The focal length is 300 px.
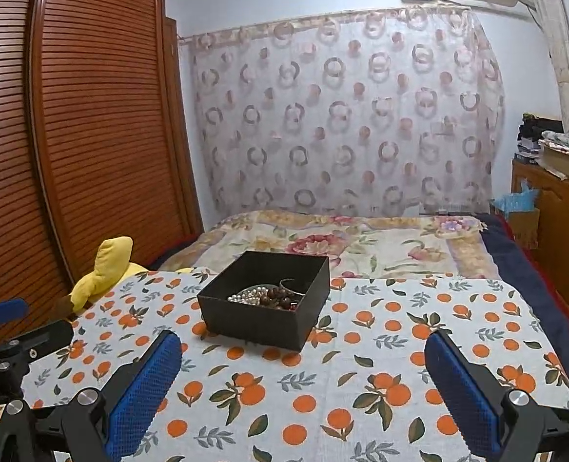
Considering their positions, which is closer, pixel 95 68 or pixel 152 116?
pixel 95 68

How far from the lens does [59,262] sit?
30.75 inches

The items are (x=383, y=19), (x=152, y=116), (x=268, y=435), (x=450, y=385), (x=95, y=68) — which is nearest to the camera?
(x=450, y=385)

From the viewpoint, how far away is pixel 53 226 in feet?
2.425

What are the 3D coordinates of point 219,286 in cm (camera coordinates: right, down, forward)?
(-8.6, 7.2, 38.5)

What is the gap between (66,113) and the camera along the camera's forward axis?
750 mm

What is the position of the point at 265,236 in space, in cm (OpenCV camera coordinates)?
(-8.8, 2.3, 139.1)

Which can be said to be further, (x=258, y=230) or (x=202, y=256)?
(x=258, y=230)

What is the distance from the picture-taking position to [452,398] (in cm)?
7.6

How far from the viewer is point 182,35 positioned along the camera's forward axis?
6.758 ft

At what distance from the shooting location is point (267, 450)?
0.655 feet

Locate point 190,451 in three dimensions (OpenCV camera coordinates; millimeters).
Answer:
(-86, 189, 201)

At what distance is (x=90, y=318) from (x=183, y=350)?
216 millimetres

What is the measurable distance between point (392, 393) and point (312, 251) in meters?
0.993

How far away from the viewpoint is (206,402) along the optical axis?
10.07 inches

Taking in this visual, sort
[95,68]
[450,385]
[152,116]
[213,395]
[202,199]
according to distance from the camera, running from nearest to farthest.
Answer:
1. [450,385]
2. [213,395]
3. [95,68]
4. [152,116]
5. [202,199]

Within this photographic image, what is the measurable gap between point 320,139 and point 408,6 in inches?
48.93

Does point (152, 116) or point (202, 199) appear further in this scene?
point (202, 199)

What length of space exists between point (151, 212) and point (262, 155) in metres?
1.202

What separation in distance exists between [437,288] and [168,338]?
38.6 cm

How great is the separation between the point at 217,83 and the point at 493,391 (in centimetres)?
245.9

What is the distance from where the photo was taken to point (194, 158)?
2371mm

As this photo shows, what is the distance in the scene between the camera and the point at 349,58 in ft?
5.991
